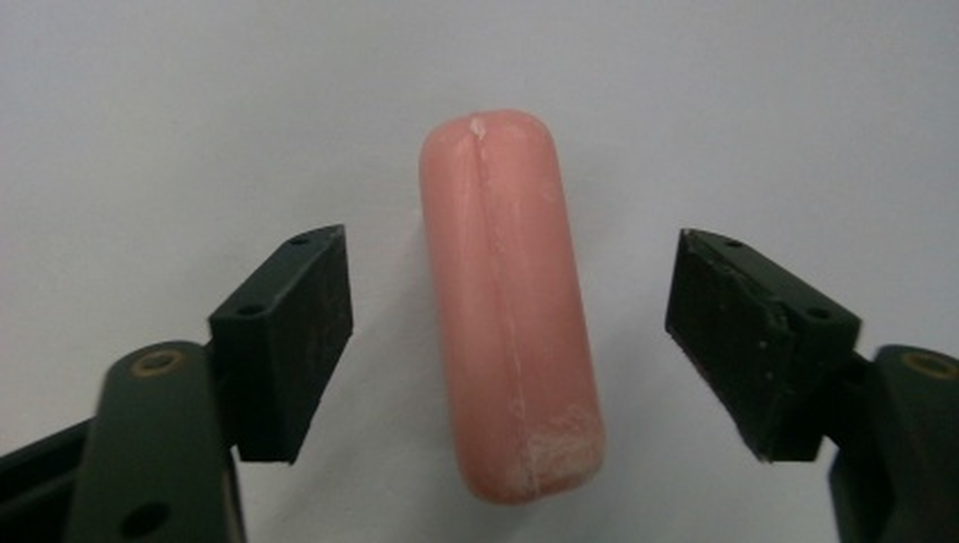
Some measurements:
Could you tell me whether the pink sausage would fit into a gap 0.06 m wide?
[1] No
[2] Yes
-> 2
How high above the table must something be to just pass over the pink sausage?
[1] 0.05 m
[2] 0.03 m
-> 1
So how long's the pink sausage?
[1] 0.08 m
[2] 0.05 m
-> 1
